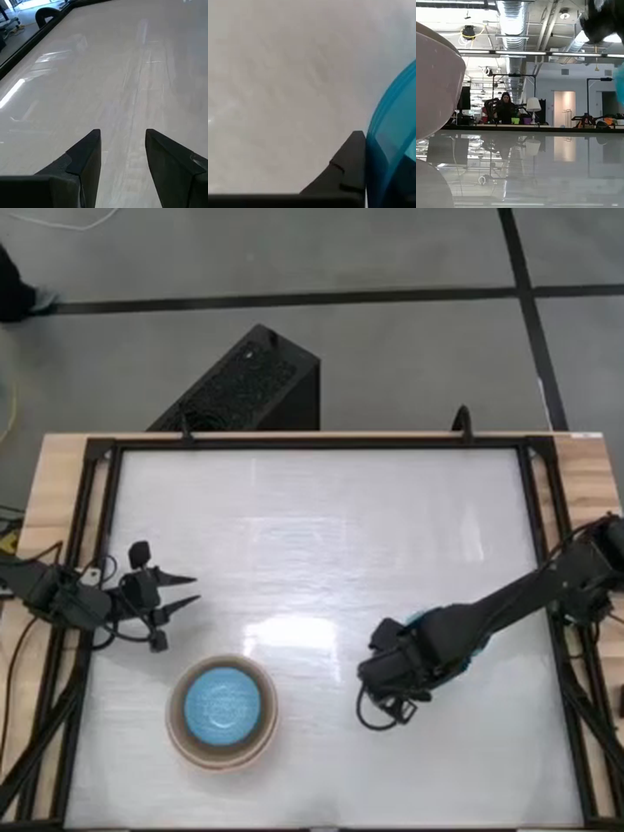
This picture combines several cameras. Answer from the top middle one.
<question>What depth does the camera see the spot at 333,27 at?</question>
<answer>6.0 inches</answer>
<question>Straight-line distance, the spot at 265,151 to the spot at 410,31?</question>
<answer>4.8 inches</answer>
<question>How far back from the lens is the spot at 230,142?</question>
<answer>7.0 inches</answer>
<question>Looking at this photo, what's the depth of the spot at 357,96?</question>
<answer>6.5 inches</answer>
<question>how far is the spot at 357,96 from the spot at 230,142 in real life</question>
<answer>3.5 inches</answer>
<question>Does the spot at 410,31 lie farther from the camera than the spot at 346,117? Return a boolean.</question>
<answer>false</answer>
